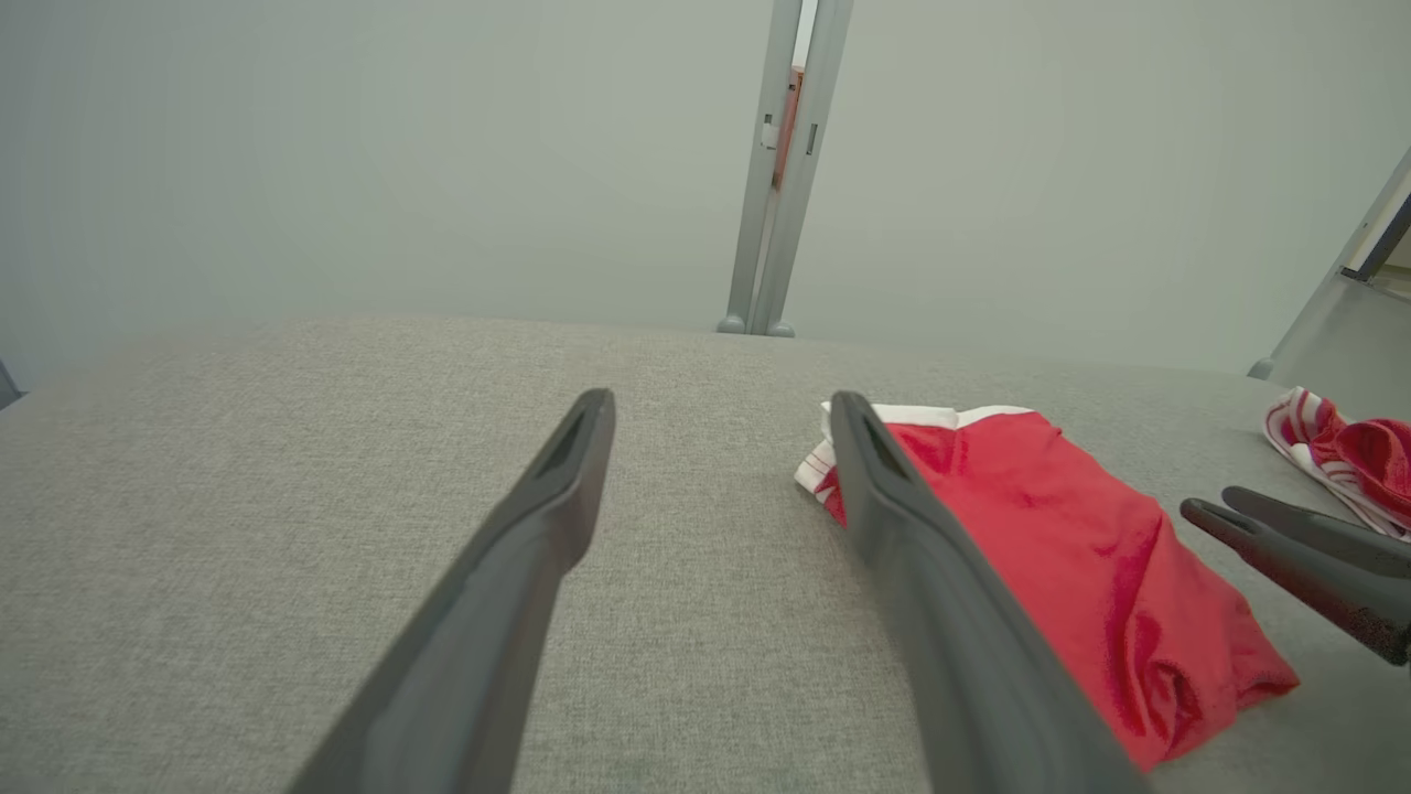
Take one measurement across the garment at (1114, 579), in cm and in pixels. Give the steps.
Real size ≈ 15.7 cm
Edges: (986, 408), (1224, 727)
Size in the image = sqrt((1224 - 986)^2 + (727 - 408)^2) = 398 px
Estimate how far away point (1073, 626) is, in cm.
19.9
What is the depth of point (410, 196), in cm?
63.2
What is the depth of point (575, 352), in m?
0.369
